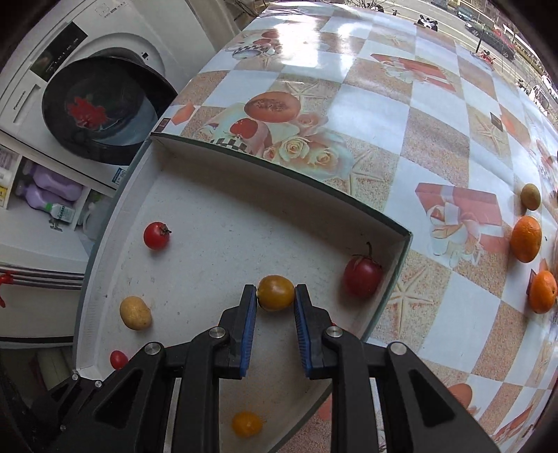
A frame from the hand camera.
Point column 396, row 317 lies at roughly 115 millimeters from the camera.
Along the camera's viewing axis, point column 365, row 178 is 137 millimeters out.
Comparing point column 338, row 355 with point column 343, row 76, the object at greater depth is point column 343, row 76.
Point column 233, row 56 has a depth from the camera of 203 millimeters.
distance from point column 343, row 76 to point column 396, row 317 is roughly 214 millimeters
